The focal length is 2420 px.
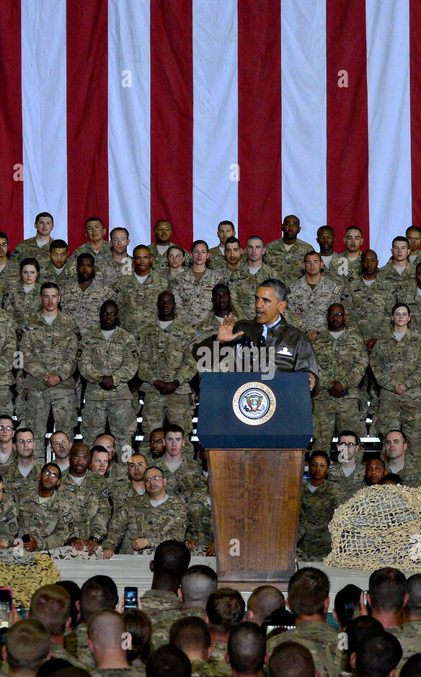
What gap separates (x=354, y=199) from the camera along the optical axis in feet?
75.7

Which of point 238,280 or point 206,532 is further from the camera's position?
point 238,280

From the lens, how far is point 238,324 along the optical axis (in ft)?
45.2

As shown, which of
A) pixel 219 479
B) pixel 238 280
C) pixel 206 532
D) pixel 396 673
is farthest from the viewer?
pixel 238 280

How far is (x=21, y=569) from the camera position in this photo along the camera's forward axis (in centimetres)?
1313

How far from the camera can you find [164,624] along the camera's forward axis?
1013 cm

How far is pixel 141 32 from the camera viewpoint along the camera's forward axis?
23.4 meters

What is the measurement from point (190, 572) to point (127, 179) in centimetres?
1308

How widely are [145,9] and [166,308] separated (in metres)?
4.64

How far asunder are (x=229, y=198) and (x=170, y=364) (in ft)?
13.2

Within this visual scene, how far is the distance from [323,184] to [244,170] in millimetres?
779

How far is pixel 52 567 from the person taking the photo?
13.3 meters

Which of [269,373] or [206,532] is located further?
[206,532]

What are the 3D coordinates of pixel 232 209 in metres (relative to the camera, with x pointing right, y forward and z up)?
(0.21, 23.36, 1.24)

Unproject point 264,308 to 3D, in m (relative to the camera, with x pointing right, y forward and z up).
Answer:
(0.30, 13.24, 0.17)

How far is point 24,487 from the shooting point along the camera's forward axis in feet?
57.5

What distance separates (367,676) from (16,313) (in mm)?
12562

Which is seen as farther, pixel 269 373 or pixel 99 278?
pixel 99 278

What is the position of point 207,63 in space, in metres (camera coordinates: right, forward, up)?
(-0.03, 23.38, 2.64)

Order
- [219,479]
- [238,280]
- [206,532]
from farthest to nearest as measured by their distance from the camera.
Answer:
[238,280] > [206,532] > [219,479]

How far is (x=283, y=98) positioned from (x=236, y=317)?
404cm

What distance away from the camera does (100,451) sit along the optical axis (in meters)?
17.6

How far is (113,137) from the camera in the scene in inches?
921
